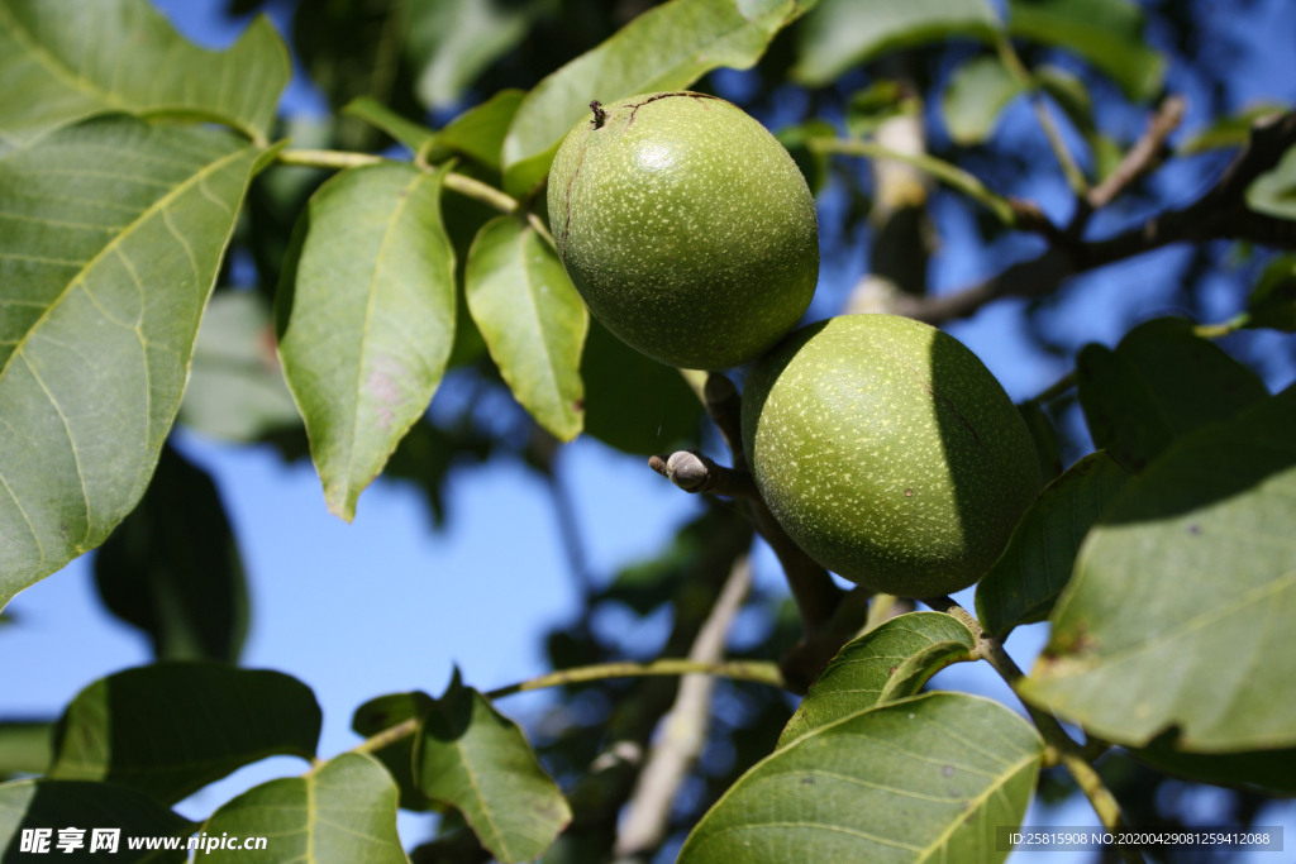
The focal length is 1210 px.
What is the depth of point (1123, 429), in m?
0.229
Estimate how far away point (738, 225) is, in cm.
17.0
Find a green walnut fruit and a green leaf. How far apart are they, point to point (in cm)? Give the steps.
Green walnut fruit: at (887, 452), depth ≈ 17.0 cm
Green leaf: at (367, 320), depth ≈ 19.9 cm
Difference across the image ≈ 8.3 cm
Depth difference = 19.9 − 17.0 = 2.9 cm
Total distance = √(difference across the image² + depth difference²) = √(8.3² + 2.9²) = 8.8 cm
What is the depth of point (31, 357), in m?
0.186
